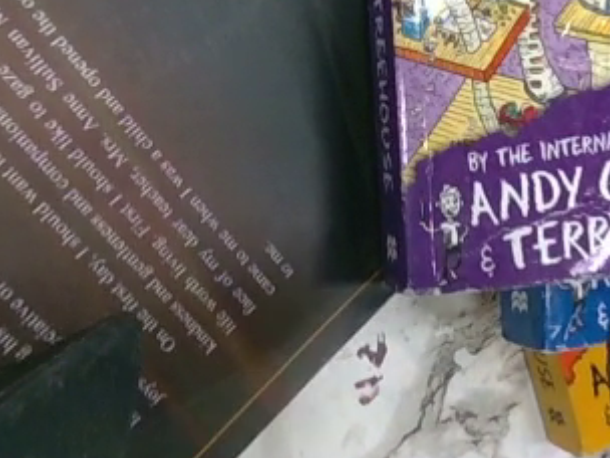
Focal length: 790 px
If I'm looking through this camera, how far away is the spot at x=233, y=402? I need it in m. 0.190
Work out how far the spot at x=344, y=394 is from the camera's viewpoint. I need it in m. 0.239
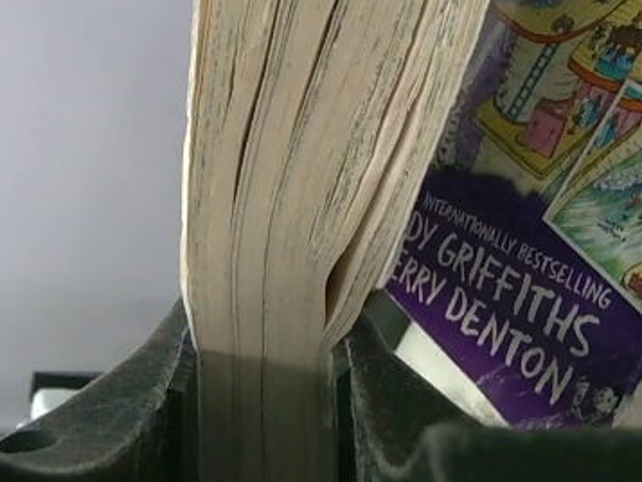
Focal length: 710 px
If I'm looking through this camera, how far away is the spot at x=338, y=365? I need it in m. 0.107
Work out how far the spot at x=448, y=238 is from the camera's viewpoint. I need it in m. 0.207
